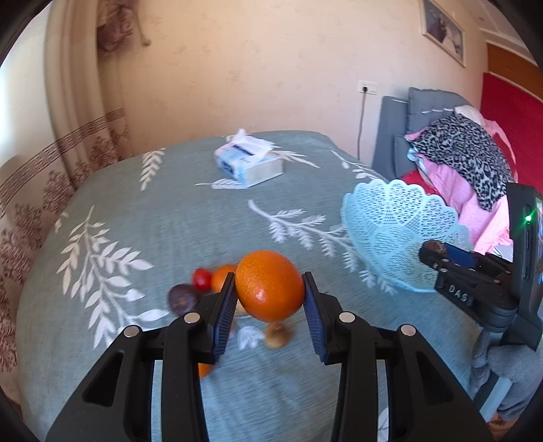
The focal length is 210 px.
Question: i need the depth for the spot at pixel (431, 179)
Answer in a sentence.
Answer: The z-distance from the camera to the spot at pixel (431, 179) is 41.4 inches.

Question: Which is the closer of the two, the spot at pixel (256, 179) or the spot at pixel (407, 278)? Answer in a sentence.
Answer: Of the spot at pixel (256, 179) and the spot at pixel (407, 278), the one in front from the camera's view is the spot at pixel (407, 278).

Question: How far off is the spot at pixel (149, 256) from whoever took this picture? Answer in a sentence.
Answer: Seen from the camera, the spot at pixel (149, 256) lies at a depth of 10.5 inches.

Question: Range to the spot at pixel (373, 163)? Answer in a sentence.
Answer: The z-distance from the camera to the spot at pixel (373, 163) is 59.5 inches.

